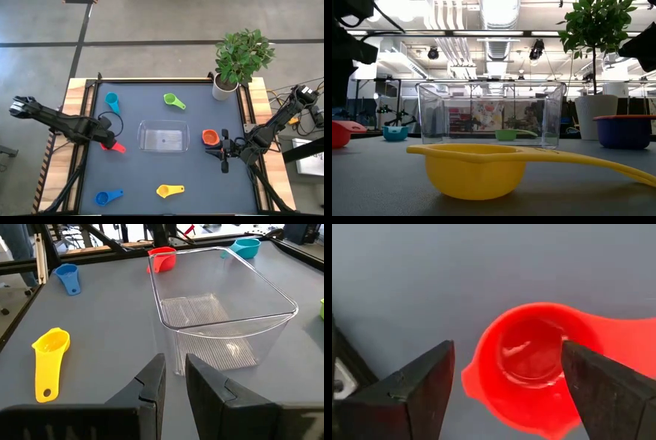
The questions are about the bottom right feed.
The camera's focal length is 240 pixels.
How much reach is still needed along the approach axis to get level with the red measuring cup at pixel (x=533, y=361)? Close to 61 millimetres.
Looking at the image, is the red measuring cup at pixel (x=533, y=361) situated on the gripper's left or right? Easy: right.
